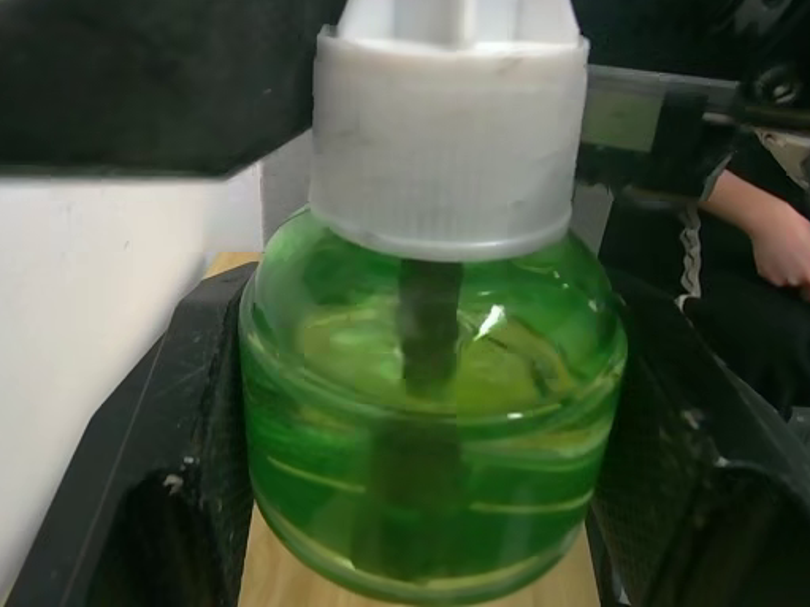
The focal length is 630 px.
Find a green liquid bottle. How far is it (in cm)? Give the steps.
Location: (409, 417)
Edge pixels: (246, 396), (607, 431)
Size in the image = √((607 - 246)² + (431 - 396)²) = 363 px
True size ≈ 3.8 cm
Depth = focal length × true size / size in the image = 630 × 3.8 / 363 = 6.6 cm
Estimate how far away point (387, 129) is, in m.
0.057
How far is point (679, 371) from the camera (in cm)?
6.5
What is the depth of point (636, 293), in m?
0.075
